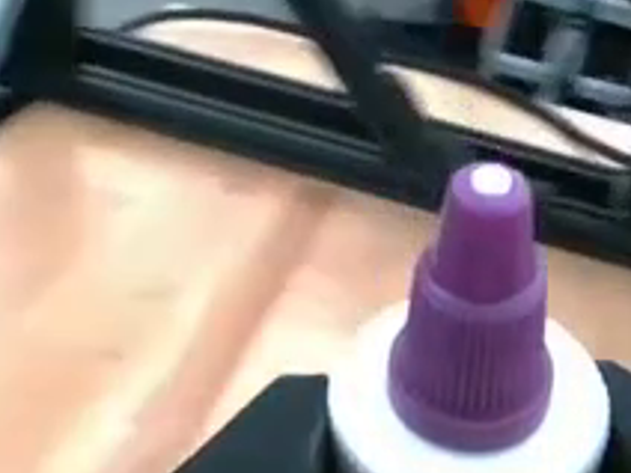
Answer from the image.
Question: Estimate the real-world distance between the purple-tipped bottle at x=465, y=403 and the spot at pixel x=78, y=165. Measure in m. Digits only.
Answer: 0.448

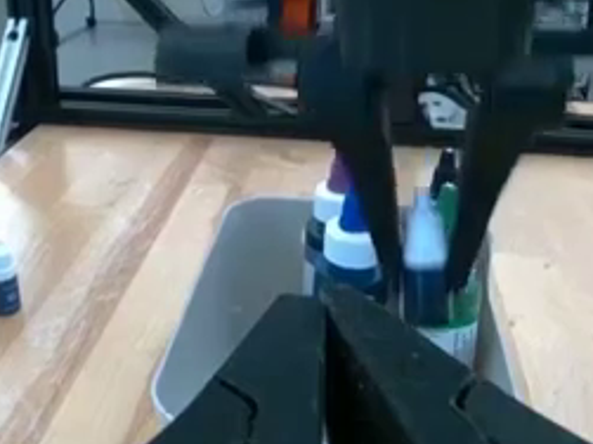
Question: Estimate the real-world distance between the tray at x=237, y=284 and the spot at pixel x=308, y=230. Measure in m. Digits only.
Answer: 0.056

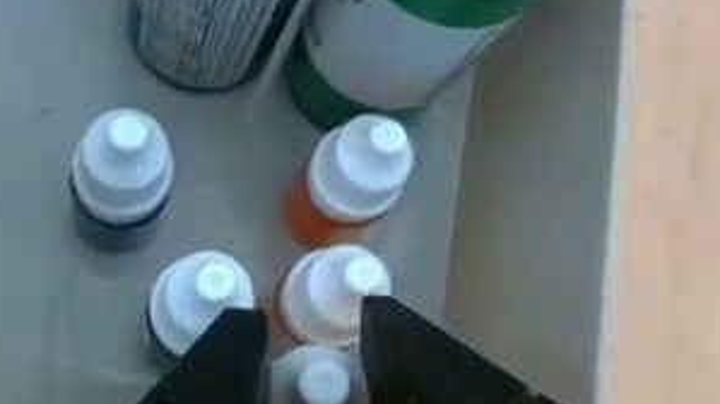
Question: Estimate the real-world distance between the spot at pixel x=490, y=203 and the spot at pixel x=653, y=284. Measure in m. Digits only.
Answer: 0.055

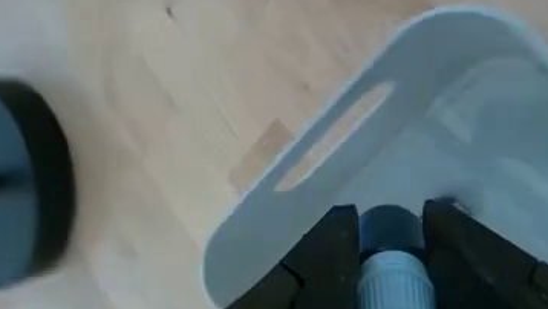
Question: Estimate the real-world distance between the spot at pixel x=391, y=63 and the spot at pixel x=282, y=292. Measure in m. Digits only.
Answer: 0.088

